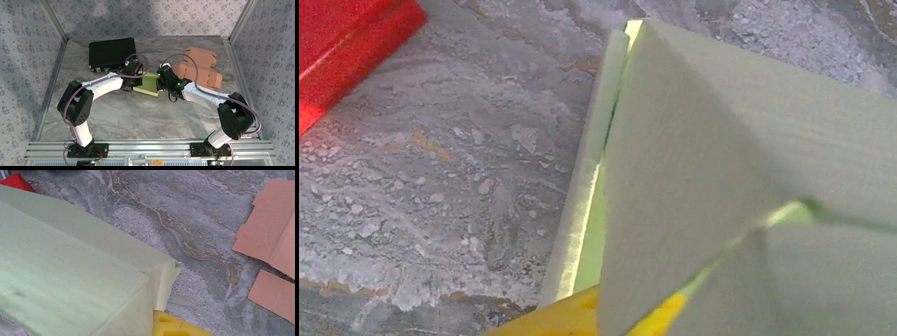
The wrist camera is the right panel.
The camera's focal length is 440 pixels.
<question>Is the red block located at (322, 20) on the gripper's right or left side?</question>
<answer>left</answer>
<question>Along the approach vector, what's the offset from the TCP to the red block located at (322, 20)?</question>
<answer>4.5 cm</answer>
